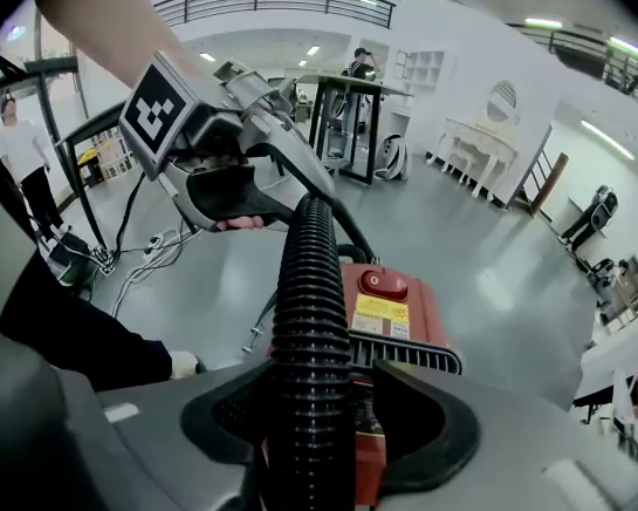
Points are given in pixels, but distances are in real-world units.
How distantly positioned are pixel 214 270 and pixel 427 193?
1.814 meters

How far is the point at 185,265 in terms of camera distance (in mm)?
733

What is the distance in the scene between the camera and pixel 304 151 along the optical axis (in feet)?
0.474

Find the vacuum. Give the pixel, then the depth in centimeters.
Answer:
(391, 307), 17.8 centimeters

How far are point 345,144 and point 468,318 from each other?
80.90 inches

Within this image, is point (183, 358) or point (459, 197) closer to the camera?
point (183, 358)

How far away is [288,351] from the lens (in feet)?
0.266

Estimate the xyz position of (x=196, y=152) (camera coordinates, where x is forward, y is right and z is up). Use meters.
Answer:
(0.110, -0.091, 0.078)

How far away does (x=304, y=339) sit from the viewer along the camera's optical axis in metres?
0.084

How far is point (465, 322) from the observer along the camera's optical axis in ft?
1.953

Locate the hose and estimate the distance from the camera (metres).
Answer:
[309, 319], 0.090 metres

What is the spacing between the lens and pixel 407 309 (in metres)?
0.177

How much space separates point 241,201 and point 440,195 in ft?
6.504

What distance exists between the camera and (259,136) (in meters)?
0.134

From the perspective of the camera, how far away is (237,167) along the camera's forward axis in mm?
163

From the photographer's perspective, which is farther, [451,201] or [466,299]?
[451,201]

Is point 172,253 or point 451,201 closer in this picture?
point 172,253

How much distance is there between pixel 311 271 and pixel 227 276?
2.377ft

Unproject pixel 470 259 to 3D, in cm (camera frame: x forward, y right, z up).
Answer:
(89.3, 93.3, -0.7)
